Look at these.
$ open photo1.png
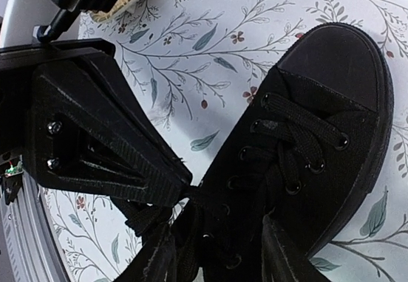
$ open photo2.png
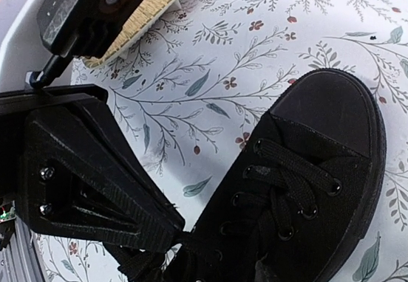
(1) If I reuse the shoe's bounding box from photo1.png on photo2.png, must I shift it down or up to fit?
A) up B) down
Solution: B
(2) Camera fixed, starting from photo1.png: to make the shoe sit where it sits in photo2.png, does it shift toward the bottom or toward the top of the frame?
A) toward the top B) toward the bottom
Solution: B
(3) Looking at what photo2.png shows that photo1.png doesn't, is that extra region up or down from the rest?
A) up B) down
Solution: A
